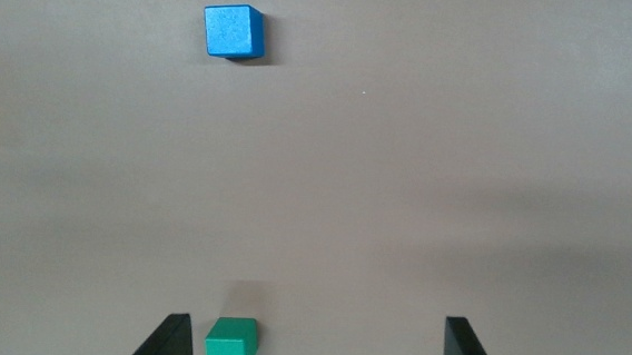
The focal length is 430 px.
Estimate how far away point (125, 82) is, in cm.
51.1
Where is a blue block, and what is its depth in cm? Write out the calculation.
Location: (233, 27)
Opposite edges: (206, 33), (263, 30)
Size in pixels = √((263 − 206)² + (33 − 30)²) = 57 px
Actual size ≈ 6.0 cm
Distance from the camera = focal length × actual size ÷ size in pixels = 430 × 6.0 ÷ 57 = 45.3 cm
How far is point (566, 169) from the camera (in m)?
0.499
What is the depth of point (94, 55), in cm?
50.6
